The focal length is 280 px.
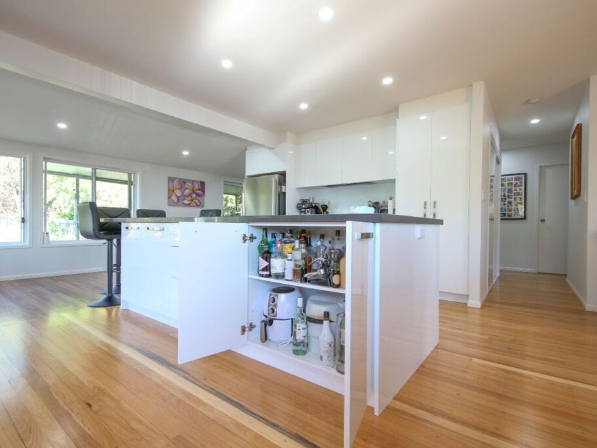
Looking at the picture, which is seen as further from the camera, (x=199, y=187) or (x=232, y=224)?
(x=199, y=187)

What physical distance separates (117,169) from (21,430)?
5.25 metres

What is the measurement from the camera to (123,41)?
7.59 ft

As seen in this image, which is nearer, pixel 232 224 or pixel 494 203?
pixel 232 224

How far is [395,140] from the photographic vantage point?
149 inches

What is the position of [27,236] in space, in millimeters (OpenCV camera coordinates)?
(-4341, 193, 4353)

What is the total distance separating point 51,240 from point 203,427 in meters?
5.20

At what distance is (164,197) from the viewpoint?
6037 mm

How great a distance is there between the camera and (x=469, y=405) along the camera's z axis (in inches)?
51.9

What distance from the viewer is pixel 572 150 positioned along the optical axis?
376 cm

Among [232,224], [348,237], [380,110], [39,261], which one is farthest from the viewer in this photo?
[39,261]

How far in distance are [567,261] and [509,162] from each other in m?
2.10

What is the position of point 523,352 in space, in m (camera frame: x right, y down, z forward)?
(1.46, 0.84, 1.90)

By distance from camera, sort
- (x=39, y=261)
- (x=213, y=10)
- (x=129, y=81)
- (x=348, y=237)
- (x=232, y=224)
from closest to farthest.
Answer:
1. (x=348, y=237)
2. (x=232, y=224)
3. (x=213, y=10)
4. (x=129, y=81)
5. (x=39, y=261)

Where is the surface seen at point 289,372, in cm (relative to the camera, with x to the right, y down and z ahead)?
(-5, 81, 155)

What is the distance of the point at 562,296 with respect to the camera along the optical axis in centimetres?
347

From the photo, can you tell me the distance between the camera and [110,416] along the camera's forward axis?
1164mm

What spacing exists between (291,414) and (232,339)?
1.74ft

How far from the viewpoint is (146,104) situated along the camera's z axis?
3.09m

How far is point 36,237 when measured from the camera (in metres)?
4.41

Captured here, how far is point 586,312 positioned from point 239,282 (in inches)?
133

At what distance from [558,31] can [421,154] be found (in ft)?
4.62

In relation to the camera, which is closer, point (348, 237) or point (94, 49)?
point (348, 237)
